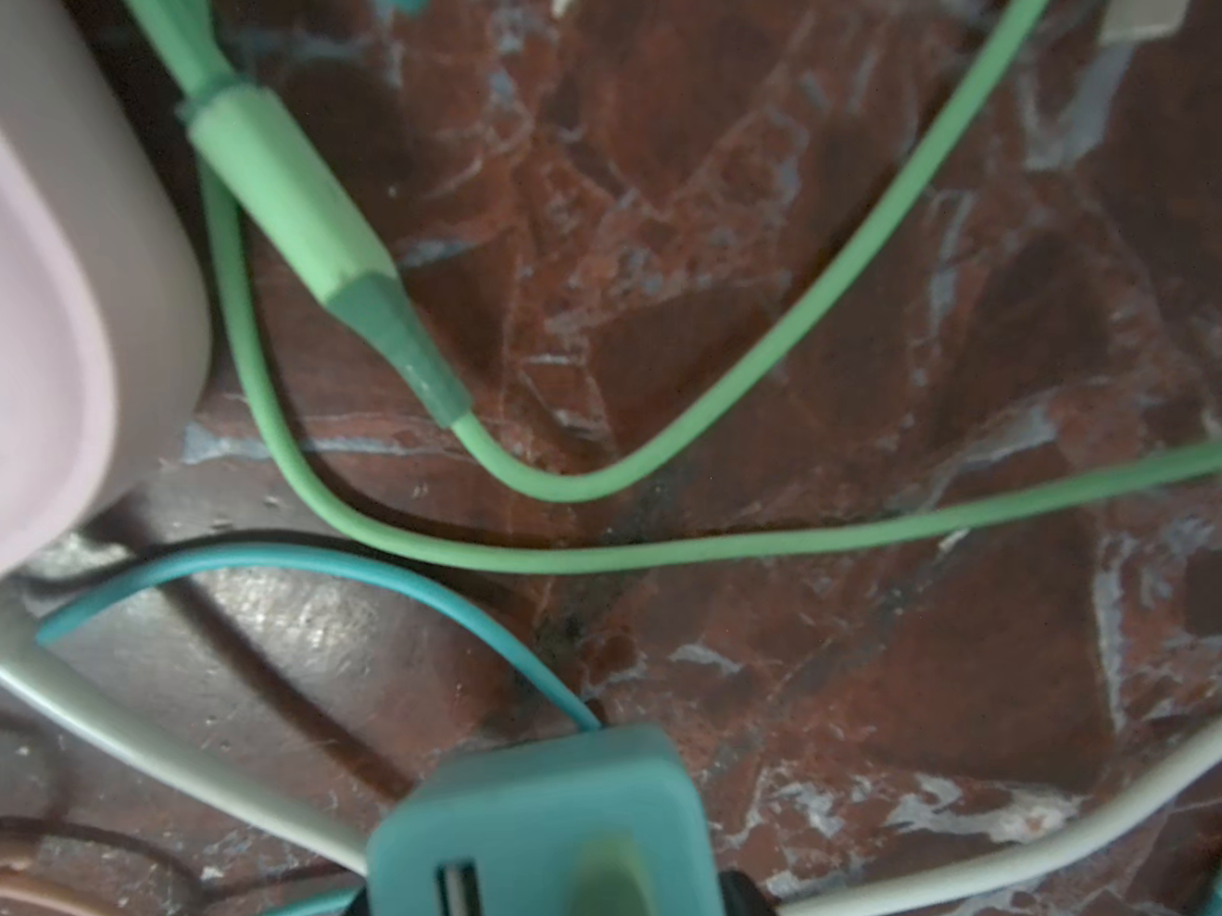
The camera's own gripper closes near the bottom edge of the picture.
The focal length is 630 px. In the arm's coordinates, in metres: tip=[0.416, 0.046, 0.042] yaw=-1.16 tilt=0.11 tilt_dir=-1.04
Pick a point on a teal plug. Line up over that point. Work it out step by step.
Teal plug: at (539, 863)
Spot straight below the gripper: (526, 736)
Gap right in the picture ~ -0.002 m
Gap up in the picture ~ 0.025 m (measured parallel to the ground, though from here the point appears below the landing spot)
Picture right, in the arm's axes = (cos(yaw), sin(yaw)) = (cos(-1.16), sin(-1.16)) = (0.399, -0.917)
Picture up, in the arm's axes = (-sin(yaw), cos(yaw)) = (0.917, 0.399)
Move = gap right * picture right + gap up * picture up = -0.002 * (0.399, -0.917) + 0.025 * (0.917, 0.399) = (0.022, 0.012) m
New position = tip + move = (0.416, 0.046) + (0.022, 0.012) = (0.438, 0.058) m
Length of the move = sqrt(0.022**2 + 0.012**2) = 0.025 m
Lined up before the move (within 0.02 m)? 0.025 >= 0.02, so no
